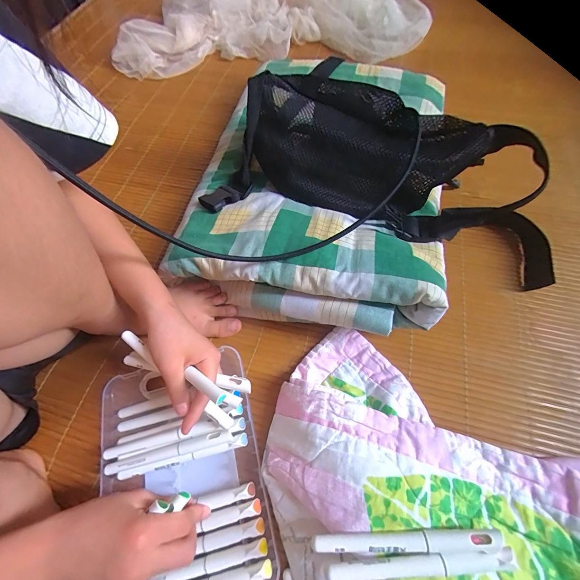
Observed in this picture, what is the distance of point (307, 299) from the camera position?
29.7cm

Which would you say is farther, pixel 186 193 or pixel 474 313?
pixel 186 193

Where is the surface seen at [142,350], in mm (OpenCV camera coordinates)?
(-141, 57, 265)

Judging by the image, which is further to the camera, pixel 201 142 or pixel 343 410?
pixel 201 142

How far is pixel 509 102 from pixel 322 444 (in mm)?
605

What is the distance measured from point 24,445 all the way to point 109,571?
20.0 centimetres

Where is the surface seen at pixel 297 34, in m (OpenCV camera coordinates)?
(0.019, -0.654, 0.710)

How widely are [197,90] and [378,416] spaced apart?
2.357 ft

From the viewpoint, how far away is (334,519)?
0.714 ft

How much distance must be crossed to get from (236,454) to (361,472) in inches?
5.18

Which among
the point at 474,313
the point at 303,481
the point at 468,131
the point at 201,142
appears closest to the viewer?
the point at 303,481

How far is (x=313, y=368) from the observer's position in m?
0.312

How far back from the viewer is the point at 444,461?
23.8 centimetres

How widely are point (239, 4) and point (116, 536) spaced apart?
1029mm

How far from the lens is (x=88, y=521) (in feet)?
0.688

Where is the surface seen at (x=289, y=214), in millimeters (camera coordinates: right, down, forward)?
(0, -93, 341)

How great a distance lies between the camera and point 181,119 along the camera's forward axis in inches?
22.17

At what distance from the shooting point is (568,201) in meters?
0.402

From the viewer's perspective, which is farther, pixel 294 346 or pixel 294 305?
pixel 294 346

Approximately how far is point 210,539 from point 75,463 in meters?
0.171

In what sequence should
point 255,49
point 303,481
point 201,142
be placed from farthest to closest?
point 255,49 > point 201,142 > point 303,481

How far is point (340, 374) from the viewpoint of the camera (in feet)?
1.013

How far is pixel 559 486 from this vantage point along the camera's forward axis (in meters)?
0.229
